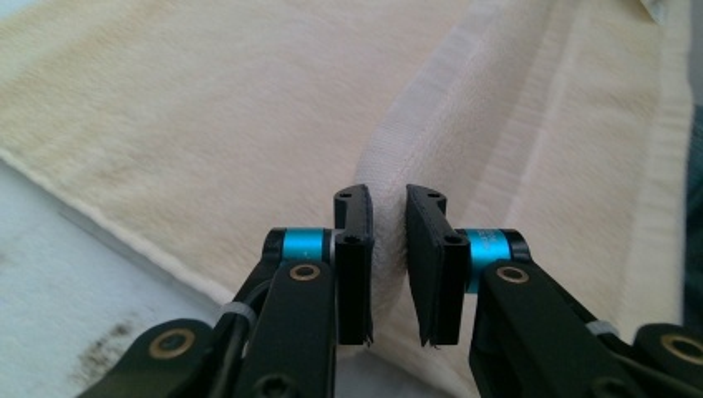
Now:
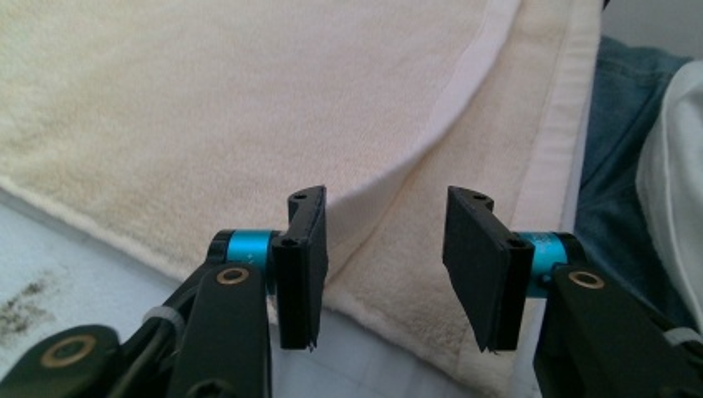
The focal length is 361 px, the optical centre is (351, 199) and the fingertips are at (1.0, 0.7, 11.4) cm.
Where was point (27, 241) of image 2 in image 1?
[114, 277]
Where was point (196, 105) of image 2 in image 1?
[283, 150]
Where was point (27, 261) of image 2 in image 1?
[114, 299]
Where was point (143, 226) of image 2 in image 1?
[231, 274]
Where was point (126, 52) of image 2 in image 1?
[211, 87]
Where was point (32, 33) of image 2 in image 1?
[118, 61]
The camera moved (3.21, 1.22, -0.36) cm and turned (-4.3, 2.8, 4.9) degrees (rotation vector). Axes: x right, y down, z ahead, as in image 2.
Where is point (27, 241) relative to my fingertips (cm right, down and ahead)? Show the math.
In image 1: (114, 277)
Lens distortion: small
Without the rotation = (114, 277) rotated by (4.3, -2.8, -4.9) degrees = (99, 272)
Parallax in x = 99 - 27 = 72 px
Pixels from centre = 99 - 351 = -252 px
Depth = (focal length × move right - pixels from centre × move ahead) / parallax = (361 × 3.21 - (-252) × (-0.36)) / 72 = (1158.81 - 90.72) / 72 = 1068.09 / 72 = 14.8 cm
Right of the camera = (x - centre x) × depth / focal length = (27 - 351) × 14.8 / 361 = -13.3 cm
Down from the camera = (y - centre y) × depth / focal length = (241 - 199) × 14.8 / 361 = 1.7 cm
Offset = (right, down, depth) - fingertips = (-13.3, 1.7, 14.8) - (1.0, 0.7, 11.4) = (-14.3, 1.0, 3.4) cm
Would the fingertips close on that exact spot? no
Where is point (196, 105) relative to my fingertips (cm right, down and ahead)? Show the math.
In image 1: (283, 150)
Lens distortion: small
Without the rotation = (283, 150) rotated by (4.3, -2.8, -4.9) degrees = (258, 128)
Parallax in x = 258 - 196 = 62 px
Pixels from centre = 258 - 351 = -93 px
Depth = (focal length × move right - pixels from centre × move ahead) / parallax = (361 × 3.21 - (-93) × (-0.36)) / 62 = (1158.81 - 33.48) / 62 = 1125.33 / 62 = 18.2 cm
Right of the camera = (x - centre x) × depth / focal length = (196 - 351) × 18.2 / 361 = -7.8 cm
Down from the camera = (y - centre y) × depth / focal length = (105 - 199) × 18.2 / 361 = -4.7 cm
Offset = (right, down, depth) - fingertips = (-7.8, -4.7, 18.2) - (1.0, 0.7, 11.4) = (-8.8, -5.4, 6.8) cm
Would the fingertips close on that exact spot? no
